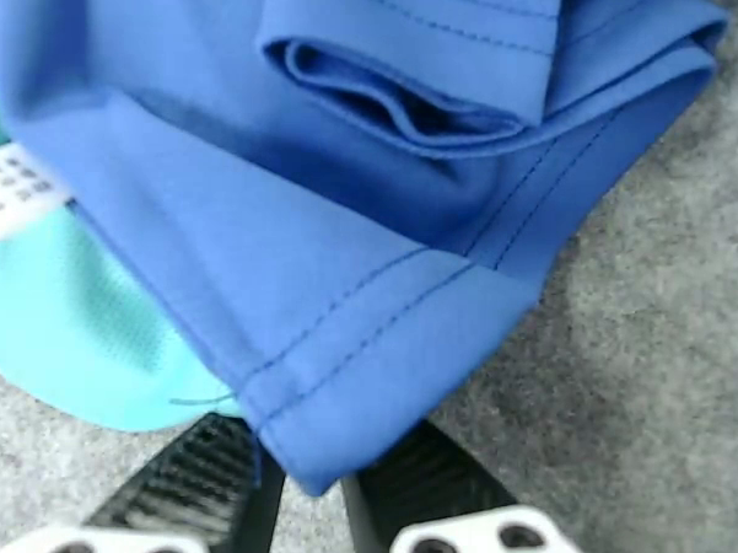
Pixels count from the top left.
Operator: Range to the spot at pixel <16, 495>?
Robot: approximately 0.166 m
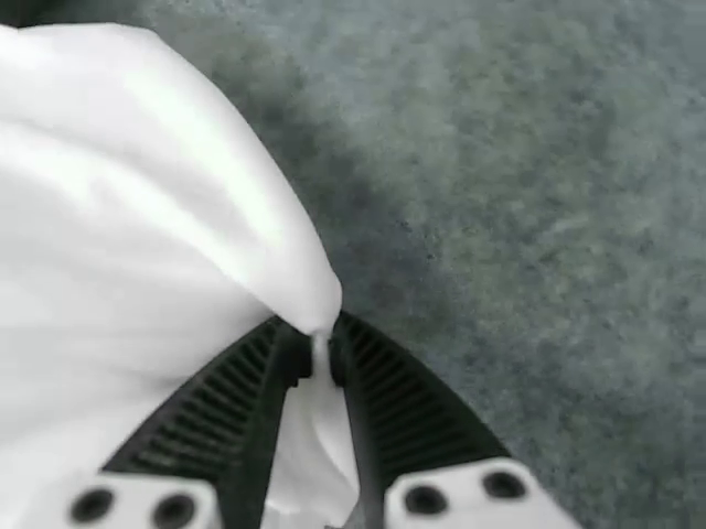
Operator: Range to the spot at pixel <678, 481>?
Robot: approximately 0.135 m
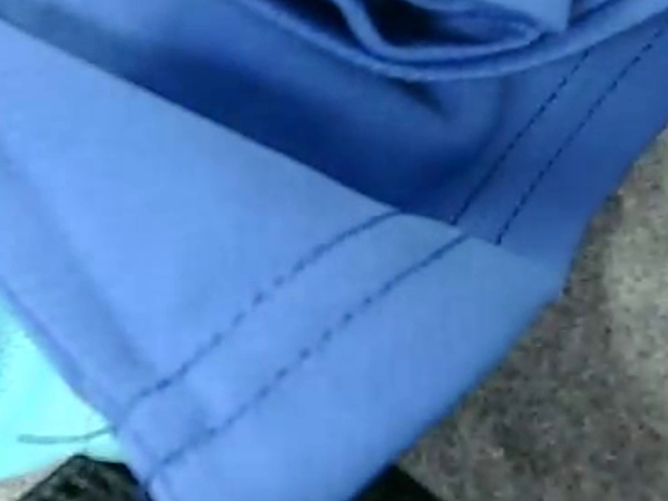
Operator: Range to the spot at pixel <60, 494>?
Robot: approximately 0.100 m
